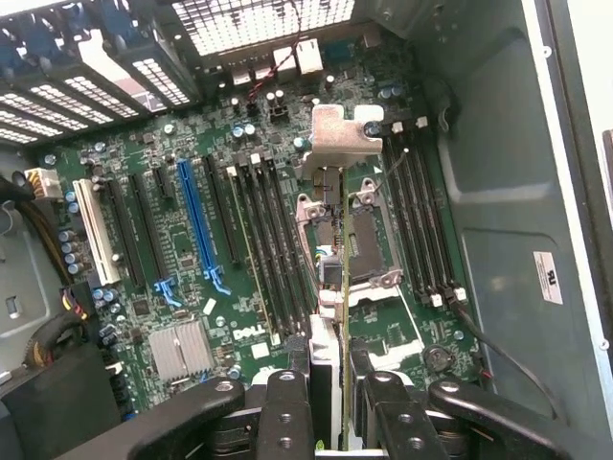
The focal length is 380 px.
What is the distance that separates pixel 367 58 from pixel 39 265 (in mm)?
308

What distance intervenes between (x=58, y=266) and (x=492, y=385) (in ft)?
1.229

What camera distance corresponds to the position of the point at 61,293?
287 millimetres

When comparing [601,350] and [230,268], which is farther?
[230,268]

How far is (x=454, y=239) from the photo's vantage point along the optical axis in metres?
0.321

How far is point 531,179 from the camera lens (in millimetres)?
210

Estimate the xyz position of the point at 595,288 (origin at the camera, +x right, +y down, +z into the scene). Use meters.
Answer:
(0.136, 0.025, 0.175)

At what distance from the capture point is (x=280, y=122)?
0.311 meters

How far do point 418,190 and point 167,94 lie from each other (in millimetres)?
209

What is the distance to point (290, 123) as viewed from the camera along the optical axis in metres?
0.311

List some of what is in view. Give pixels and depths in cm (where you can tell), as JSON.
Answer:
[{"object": "processor socket", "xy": [369, 241], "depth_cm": 31.7}, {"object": "gpu", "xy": [340, 139]}, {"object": "motherboard", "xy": [183, 241], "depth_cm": 31.3}, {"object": "open computer case", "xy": [498, 183], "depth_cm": 24.6}]

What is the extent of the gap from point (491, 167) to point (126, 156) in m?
0.278

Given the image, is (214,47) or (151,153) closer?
(214,47)

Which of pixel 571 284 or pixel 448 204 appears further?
pixel 448 204

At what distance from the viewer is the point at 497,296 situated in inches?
11.05

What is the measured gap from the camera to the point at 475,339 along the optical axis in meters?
0.327

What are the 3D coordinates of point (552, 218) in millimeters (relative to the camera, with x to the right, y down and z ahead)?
(132, -8, 200)

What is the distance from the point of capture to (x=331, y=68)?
30.9 cm
